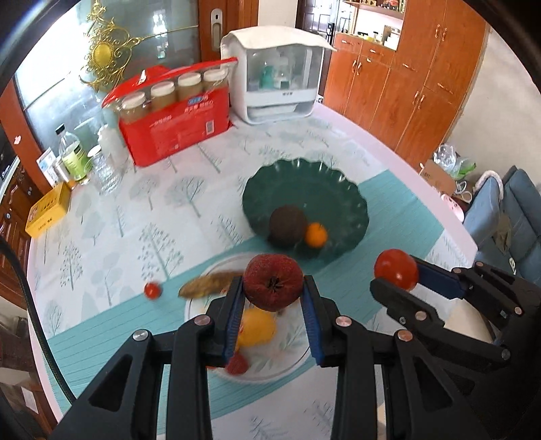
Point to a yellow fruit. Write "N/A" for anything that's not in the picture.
(257,327)
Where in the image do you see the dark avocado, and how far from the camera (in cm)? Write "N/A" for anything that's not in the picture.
(287,225), 31.0 cm
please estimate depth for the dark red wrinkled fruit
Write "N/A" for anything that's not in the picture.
Its depth is about 10.4 cm.
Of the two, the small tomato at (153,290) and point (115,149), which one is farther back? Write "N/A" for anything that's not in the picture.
It would be point (115,149).
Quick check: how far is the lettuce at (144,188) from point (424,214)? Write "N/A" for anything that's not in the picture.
N/A
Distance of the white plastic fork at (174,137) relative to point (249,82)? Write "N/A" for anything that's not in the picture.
N/A
